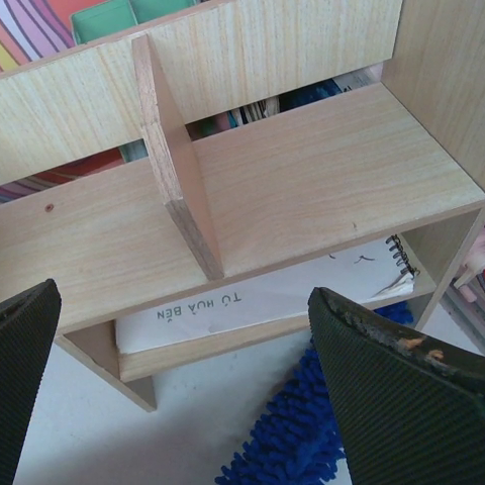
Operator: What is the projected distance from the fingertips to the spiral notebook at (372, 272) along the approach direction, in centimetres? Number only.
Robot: 13.7
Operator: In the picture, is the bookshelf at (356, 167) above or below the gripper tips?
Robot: above
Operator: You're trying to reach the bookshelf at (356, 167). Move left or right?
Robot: right
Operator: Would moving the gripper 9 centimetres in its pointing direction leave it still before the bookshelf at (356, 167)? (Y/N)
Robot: Y
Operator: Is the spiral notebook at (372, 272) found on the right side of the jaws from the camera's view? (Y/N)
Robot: Y
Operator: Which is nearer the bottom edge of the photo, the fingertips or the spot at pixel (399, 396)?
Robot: the spot at pixel (399, 396)
